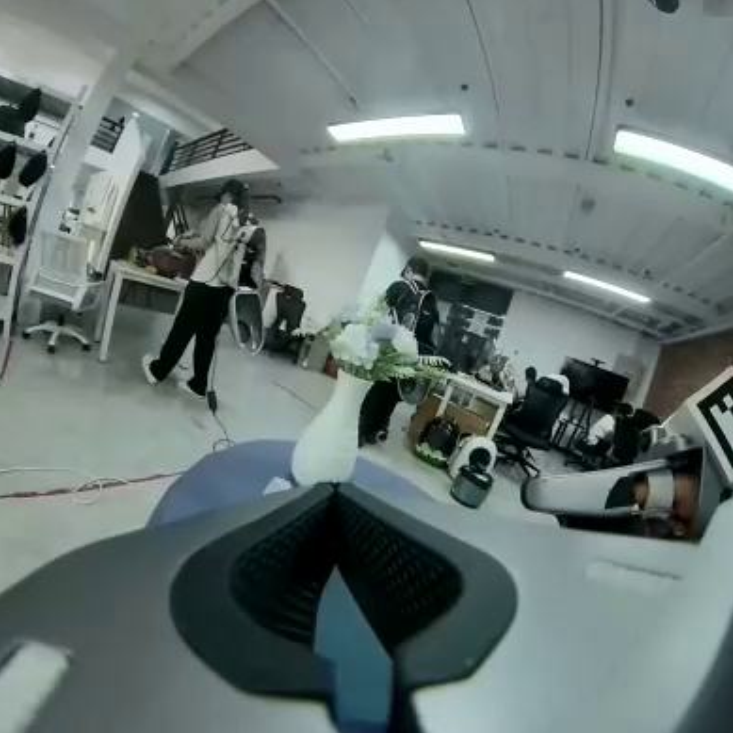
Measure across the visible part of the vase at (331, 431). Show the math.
True size ≈ 7.5 cm
Opposite edges: (309, 424), (356, 439)
Size in the image = √((356 - 309)² + (439 - 424)²) = 49 px
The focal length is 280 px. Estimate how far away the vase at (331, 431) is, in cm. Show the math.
Distance from the camera = focal length · true size / size in the image = 280 · 7.5 / 49 = 42.9 cm
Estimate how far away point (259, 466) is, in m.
0.425
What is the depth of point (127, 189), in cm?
339.7
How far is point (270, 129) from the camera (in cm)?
287.2
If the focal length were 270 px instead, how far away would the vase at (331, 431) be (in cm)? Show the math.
Distance from the camera = focal length · true size / size in the image = 270 · 7.5 / 49 = 41.3 cm
